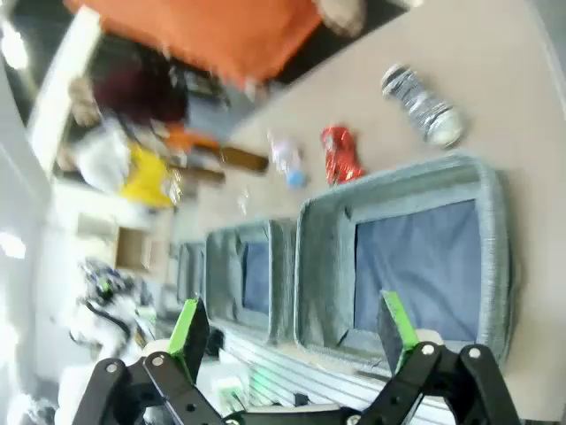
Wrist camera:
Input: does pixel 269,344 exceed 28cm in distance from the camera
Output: yes
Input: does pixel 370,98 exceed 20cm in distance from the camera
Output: yes
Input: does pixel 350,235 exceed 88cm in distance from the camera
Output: no
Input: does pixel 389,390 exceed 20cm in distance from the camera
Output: no
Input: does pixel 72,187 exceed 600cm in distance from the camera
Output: no
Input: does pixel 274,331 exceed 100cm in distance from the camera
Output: no
